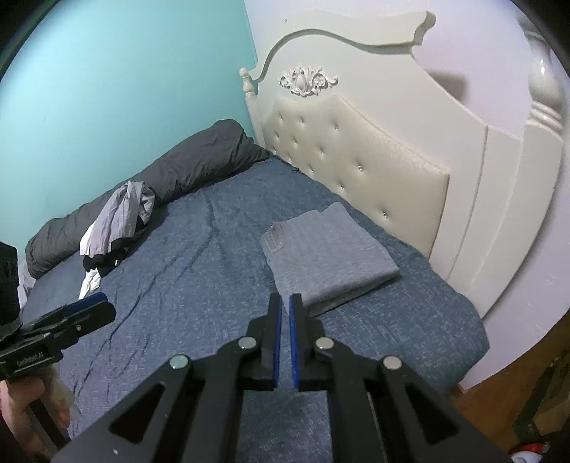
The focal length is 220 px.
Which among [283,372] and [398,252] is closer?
[283,372]

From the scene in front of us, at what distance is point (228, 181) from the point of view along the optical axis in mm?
1024

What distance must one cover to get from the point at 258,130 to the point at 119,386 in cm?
137.4

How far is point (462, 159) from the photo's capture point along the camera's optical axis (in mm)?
255

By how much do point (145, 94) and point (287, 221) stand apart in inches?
45.58

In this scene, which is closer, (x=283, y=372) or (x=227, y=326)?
(x=283, y=372)

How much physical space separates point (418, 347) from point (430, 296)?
106 mm

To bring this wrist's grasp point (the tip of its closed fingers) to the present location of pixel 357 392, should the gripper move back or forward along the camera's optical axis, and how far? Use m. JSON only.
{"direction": "back", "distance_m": 0.074}

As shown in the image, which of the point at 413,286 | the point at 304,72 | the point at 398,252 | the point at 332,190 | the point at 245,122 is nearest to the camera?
the point at 413,286

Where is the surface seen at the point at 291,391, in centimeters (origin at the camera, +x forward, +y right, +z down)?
(30.5, 1.3, 23.3)

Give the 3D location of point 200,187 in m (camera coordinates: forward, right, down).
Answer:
(1.038, -0.425, -0.308)

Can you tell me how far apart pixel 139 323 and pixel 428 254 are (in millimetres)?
769

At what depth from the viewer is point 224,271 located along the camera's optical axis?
0.581m

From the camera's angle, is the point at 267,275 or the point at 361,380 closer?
the point at 361,380

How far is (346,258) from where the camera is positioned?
41.5 centimetres

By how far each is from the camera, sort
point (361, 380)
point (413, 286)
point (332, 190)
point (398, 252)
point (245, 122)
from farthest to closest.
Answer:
point (245, 122) > point (332, 190) > point (398, 252) > point (413, 286) > point (361, 380)

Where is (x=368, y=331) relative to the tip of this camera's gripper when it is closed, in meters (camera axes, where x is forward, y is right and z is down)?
(0.217, 0.146, 0.108)

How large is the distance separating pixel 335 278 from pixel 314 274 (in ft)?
0.135

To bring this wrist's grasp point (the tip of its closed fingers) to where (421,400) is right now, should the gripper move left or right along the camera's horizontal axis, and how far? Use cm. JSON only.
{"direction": "right", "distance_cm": 4.5}

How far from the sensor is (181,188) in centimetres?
99.5

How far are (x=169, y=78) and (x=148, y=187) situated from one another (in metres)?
0.661

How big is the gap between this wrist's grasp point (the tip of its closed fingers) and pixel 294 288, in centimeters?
27.0

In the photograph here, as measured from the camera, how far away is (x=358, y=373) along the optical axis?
0.209 feet

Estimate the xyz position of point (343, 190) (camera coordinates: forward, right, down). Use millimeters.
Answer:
(655, 185, -182)

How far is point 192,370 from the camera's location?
0.067m

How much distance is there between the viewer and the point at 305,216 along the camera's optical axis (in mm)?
587

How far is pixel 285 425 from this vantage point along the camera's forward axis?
0.260m
